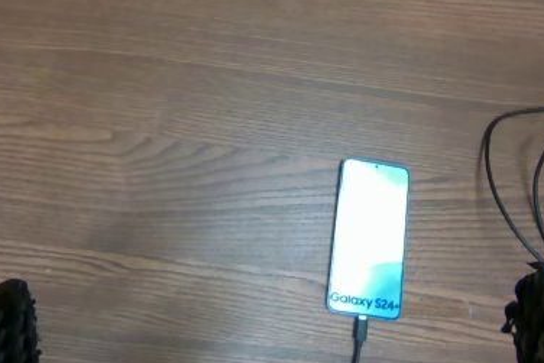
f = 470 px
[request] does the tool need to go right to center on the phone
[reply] Yes
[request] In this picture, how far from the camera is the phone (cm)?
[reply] Around 49.2 centimetres
